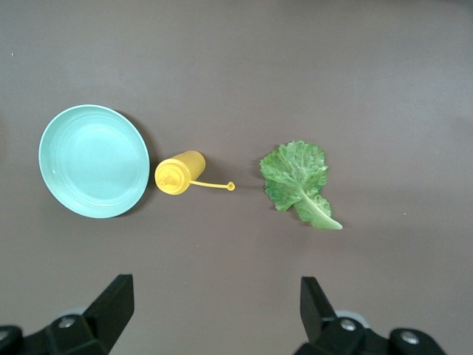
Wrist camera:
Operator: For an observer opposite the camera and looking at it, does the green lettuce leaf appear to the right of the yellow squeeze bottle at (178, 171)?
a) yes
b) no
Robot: b) no
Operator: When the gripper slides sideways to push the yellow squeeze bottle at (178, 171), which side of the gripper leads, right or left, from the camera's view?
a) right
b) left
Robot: b) left
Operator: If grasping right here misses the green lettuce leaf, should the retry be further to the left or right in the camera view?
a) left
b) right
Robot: b) right
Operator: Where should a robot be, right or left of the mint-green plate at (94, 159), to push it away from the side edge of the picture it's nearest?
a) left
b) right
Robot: a) left
